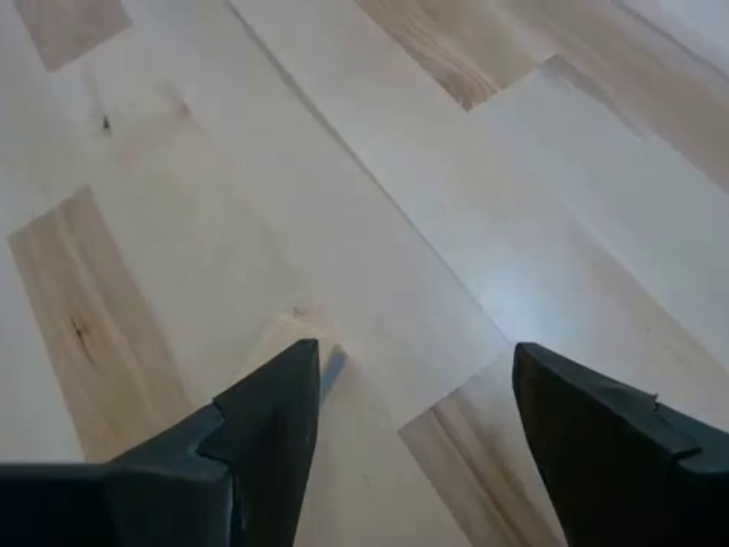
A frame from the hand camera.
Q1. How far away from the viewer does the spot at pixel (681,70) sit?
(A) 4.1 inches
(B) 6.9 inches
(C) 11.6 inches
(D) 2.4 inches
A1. B

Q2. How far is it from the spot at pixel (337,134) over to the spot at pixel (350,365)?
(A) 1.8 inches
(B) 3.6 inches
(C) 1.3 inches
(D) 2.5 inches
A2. B

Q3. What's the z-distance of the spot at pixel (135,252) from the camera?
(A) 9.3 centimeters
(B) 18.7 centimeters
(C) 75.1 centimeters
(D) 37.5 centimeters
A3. B

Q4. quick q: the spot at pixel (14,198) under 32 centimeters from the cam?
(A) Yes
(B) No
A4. A

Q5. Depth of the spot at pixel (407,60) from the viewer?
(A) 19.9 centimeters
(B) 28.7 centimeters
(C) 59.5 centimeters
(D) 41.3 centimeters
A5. A

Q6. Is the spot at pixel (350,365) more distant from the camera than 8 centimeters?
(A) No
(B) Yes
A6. B

